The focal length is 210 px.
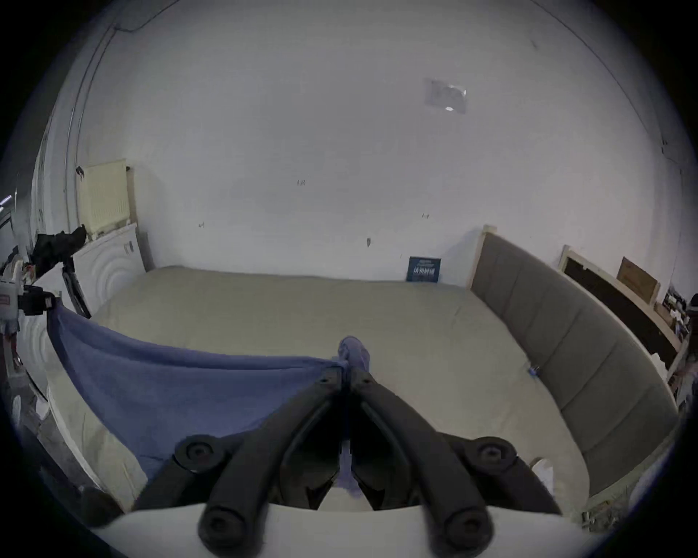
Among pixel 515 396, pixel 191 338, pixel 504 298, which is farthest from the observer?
pixel 504 298

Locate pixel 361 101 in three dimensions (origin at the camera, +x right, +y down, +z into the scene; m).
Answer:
(0.057, -0.807, 0.711)

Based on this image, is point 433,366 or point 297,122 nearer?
point 433,366

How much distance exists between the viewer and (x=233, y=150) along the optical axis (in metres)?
0.812

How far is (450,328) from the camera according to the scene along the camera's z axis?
0.682 m

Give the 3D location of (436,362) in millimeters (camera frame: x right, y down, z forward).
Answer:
(257, 246, 545)

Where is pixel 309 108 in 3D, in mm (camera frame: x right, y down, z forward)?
(-181, -788, 728)

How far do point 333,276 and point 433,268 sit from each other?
21.42 inches

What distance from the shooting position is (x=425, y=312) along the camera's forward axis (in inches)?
30.73

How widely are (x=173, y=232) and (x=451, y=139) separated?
5.571ft

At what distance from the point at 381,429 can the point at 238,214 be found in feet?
3.779

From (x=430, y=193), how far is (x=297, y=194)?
0.641m

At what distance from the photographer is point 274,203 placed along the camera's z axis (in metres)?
0.938

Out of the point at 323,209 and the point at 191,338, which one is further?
the point at 323,209

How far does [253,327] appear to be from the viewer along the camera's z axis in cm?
65.9

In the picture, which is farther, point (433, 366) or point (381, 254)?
point (381, 254)

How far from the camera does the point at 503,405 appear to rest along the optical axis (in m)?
0.375

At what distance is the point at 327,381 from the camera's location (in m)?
0.096

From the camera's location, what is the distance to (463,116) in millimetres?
698

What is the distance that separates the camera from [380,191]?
90.4 centimetres

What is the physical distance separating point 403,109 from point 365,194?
1.517ft

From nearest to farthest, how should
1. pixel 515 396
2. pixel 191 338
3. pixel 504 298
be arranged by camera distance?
pixel 515 396
pixel 191 338
pixel 504 298

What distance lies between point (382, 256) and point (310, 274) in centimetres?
39.5
